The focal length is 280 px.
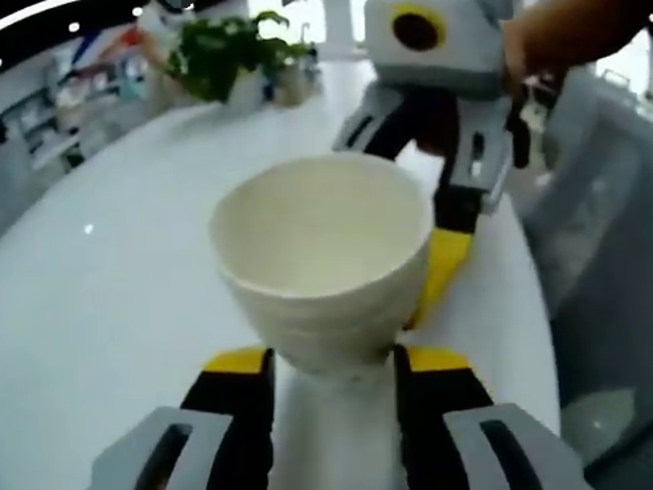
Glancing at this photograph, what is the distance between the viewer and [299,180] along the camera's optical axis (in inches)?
4.23

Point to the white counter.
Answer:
(74, 325)

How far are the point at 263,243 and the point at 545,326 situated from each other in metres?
0.196

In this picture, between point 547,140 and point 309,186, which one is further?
point 547,140

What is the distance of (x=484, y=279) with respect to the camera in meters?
0.193

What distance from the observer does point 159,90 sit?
1.073 m

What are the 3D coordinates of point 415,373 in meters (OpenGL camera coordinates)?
(0.029, -0.043, -0.083)

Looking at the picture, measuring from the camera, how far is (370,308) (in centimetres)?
7.0

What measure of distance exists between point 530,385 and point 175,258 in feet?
1.039

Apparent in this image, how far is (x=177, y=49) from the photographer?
49.5 cm

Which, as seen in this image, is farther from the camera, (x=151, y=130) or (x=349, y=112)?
(x=151, y=130)

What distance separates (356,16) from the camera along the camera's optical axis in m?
3.879

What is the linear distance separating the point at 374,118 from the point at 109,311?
0.282m

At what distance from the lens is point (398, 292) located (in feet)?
0.238

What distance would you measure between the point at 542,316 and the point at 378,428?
0.461ft

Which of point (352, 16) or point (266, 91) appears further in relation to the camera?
point (352, 16)

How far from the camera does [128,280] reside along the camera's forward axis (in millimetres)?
236

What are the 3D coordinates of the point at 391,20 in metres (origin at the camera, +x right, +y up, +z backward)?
(0.031, 0.104, -0.098)
